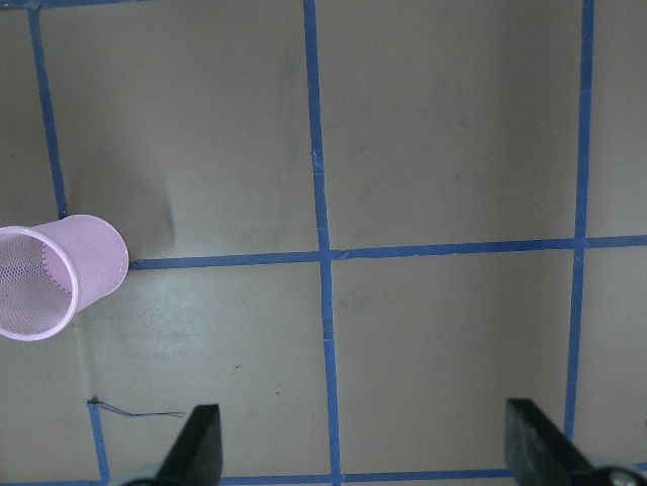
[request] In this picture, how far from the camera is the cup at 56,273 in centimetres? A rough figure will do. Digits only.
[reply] 45
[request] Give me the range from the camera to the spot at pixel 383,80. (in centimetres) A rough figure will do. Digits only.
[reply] 41
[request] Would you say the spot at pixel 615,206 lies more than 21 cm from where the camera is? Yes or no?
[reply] yes
